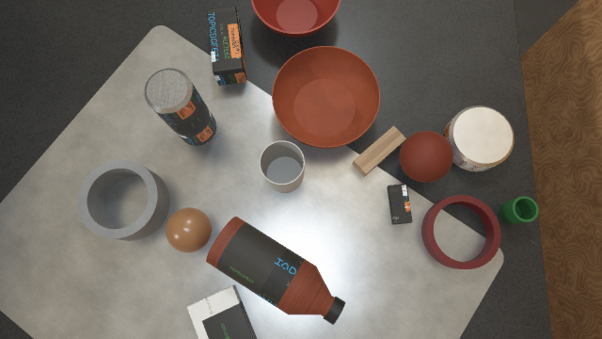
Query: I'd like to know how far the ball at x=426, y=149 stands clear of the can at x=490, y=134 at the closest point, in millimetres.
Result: approx. 5 mm
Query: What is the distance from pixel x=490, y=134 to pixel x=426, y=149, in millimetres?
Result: approx. 104 mm
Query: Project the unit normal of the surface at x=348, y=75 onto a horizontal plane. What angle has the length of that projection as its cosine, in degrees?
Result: approx. 45°
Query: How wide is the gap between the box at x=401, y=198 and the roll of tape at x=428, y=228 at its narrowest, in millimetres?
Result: approx. 15 mm
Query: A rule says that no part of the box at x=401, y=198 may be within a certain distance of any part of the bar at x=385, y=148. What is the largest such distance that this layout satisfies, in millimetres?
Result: approx. 30 mm
